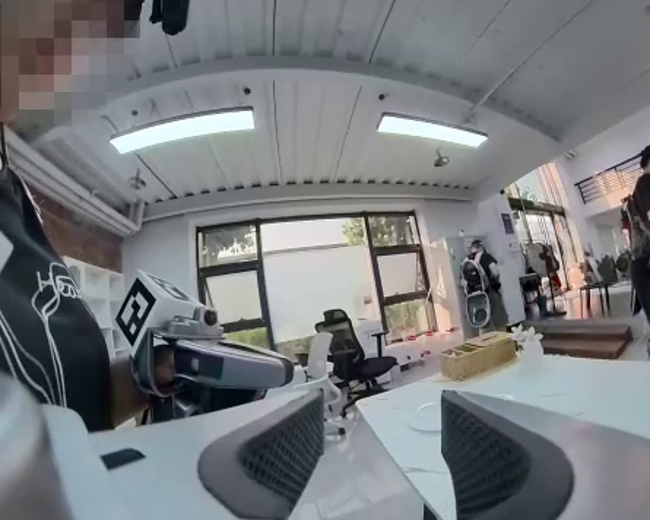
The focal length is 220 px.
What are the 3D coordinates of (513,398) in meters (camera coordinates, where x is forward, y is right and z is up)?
(0.370, 0.475, -0.357)

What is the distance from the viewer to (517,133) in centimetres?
204.4

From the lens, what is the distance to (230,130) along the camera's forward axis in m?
1.685

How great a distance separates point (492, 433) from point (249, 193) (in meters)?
3.535

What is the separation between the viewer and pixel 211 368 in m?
0.173

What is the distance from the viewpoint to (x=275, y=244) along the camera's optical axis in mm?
3459

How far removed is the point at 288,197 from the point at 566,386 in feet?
11.130

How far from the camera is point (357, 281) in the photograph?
11.007 ft

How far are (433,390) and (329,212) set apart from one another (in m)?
3.251

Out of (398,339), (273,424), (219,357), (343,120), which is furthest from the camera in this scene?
(398,339)

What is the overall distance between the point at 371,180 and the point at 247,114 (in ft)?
7.351

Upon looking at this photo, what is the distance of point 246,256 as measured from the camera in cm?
339.5

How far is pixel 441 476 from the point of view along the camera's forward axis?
235 millimetres

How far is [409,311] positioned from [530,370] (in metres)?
3.009

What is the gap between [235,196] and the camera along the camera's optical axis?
10.514 feet

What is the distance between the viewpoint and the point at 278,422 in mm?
73

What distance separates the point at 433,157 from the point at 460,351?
296.1cm

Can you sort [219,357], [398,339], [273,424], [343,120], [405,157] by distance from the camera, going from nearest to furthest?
1. [273,424]
2. [219,357]
3. [343,120]
4. [405,157]
5. [398,339]

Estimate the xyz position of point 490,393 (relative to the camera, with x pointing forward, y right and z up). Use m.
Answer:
(0.440, 0.453, -0.378)

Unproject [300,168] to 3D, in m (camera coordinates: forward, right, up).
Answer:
(2.968, -0.358, 1.218)

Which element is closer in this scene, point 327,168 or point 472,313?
point 472,313

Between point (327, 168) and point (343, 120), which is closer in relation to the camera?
point (343, 120)
